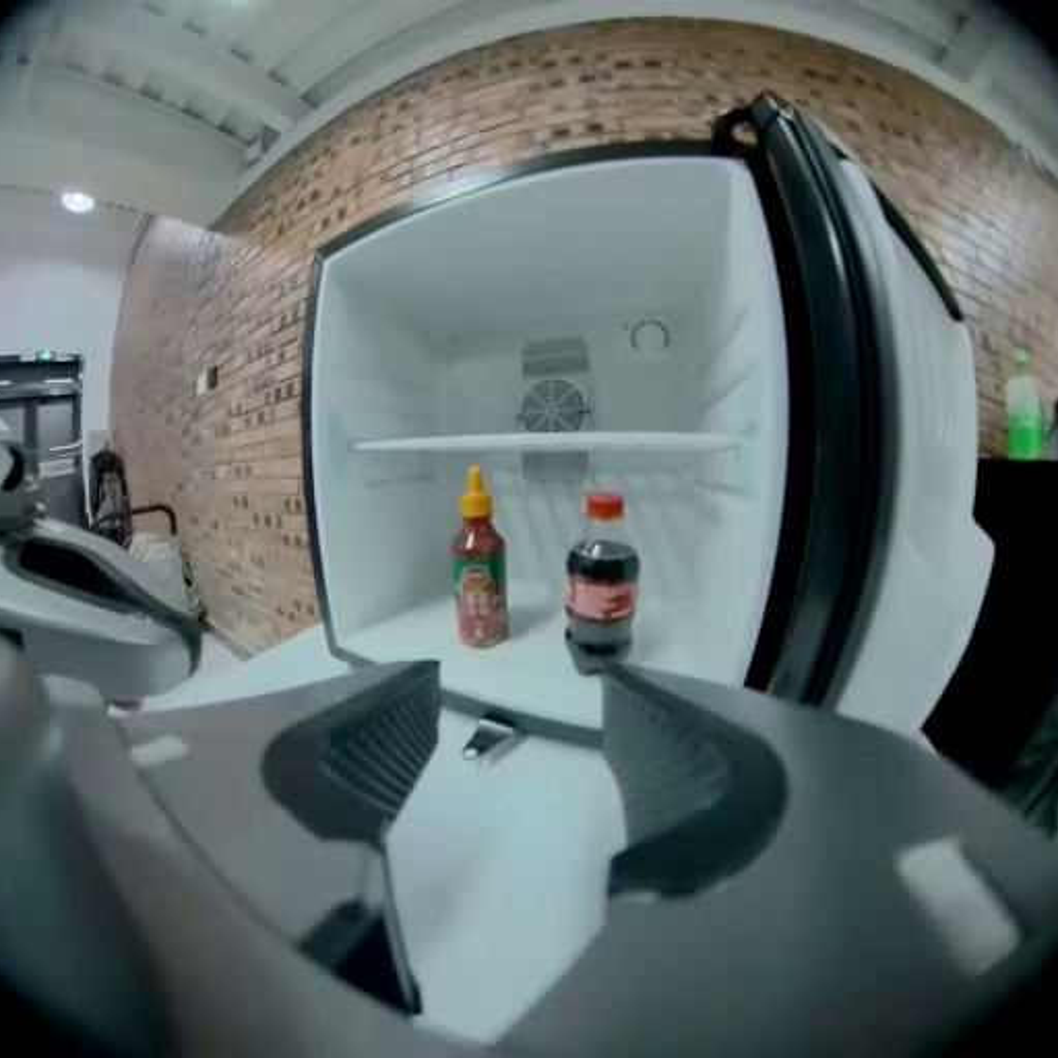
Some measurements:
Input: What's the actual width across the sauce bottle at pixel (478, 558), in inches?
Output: about 1.9 inches
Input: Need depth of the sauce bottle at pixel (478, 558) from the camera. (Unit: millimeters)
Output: about 284 millimeters
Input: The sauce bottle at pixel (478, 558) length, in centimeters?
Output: about 17.8 centimeters
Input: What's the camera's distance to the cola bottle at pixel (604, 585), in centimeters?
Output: about 22.5 centimeters
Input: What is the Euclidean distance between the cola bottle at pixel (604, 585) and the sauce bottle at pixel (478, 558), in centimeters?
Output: about 11.8 centimeters
